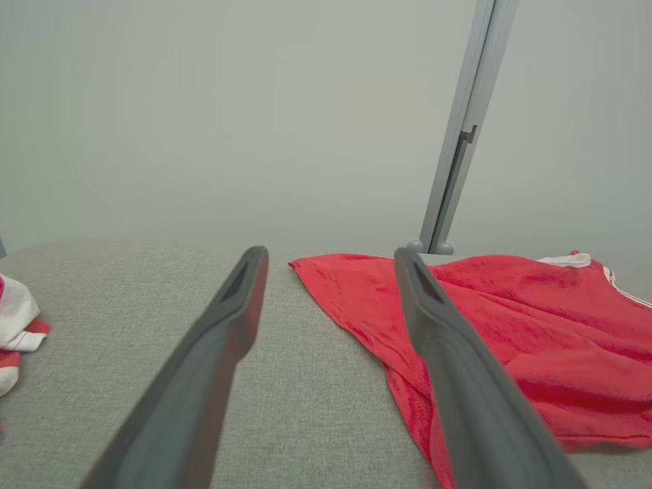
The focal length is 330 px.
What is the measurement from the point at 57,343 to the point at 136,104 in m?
0.522

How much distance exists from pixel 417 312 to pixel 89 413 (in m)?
0.237

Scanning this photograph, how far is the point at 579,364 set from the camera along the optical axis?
0.221 m

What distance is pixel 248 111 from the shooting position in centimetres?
63.1

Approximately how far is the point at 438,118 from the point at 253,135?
0.364m

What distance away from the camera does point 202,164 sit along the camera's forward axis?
2.234 ft

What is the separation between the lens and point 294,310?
12.41 inches

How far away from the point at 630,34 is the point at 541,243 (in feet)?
1.445

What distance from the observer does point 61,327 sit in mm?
281

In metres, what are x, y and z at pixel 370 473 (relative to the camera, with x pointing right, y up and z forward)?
(0.026, -0.133, 0.192)

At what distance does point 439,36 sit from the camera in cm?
56.2

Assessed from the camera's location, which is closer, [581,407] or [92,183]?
[581,407]

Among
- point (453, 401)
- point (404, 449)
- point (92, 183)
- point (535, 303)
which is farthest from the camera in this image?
point (92, 183)

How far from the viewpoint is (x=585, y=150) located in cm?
64.7

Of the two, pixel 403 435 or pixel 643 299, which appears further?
pixel 643 299

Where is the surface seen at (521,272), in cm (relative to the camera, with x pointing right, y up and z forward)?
(20.5, -2.9, 33.7)

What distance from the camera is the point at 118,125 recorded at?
2.119 ft

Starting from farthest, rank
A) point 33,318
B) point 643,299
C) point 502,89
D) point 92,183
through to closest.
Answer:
point 92,183 > point 502,89 > point 643,299 > point 33,318

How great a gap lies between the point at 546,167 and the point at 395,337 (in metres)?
0.619

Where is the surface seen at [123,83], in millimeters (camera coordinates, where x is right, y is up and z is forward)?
(-375, 299, 608)

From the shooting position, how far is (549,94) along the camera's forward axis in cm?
59.9

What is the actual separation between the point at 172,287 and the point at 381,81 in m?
0.504

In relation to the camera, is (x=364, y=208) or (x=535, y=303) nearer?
(x=535, y=303)
